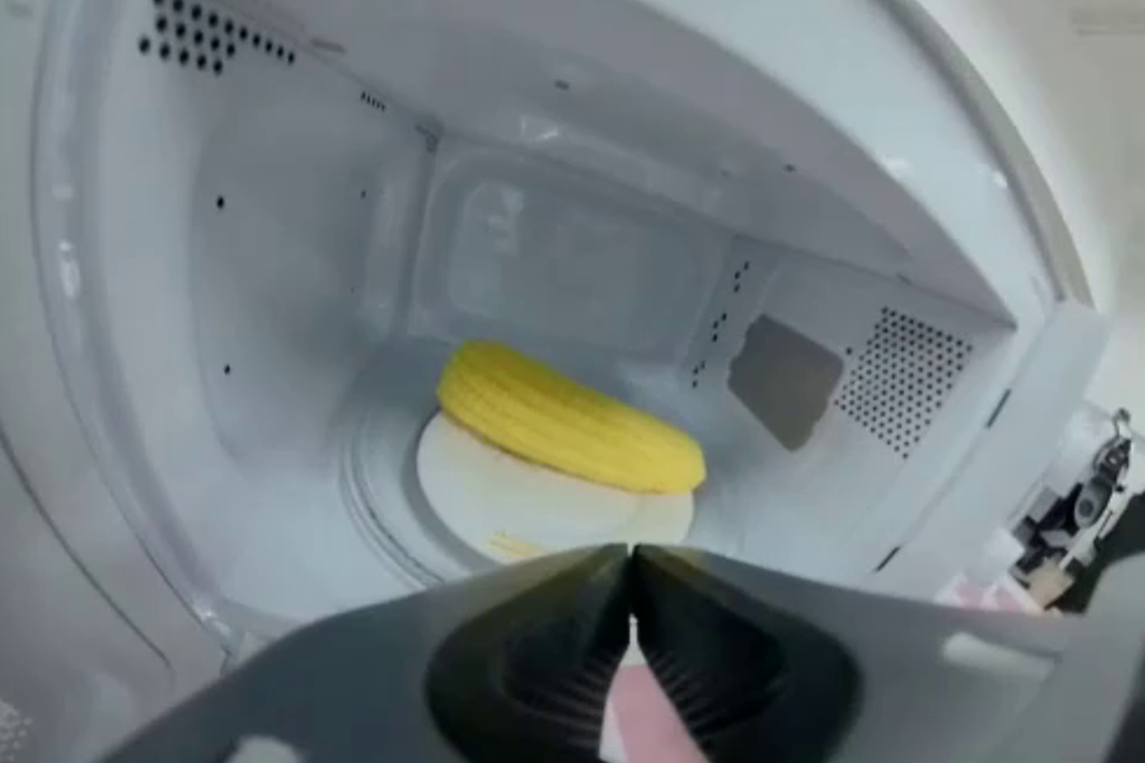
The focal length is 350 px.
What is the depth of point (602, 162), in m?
0.243
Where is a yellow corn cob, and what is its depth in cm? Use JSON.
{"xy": [528, 408], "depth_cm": 17.6}
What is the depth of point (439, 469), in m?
0.172
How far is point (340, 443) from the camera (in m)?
0.161
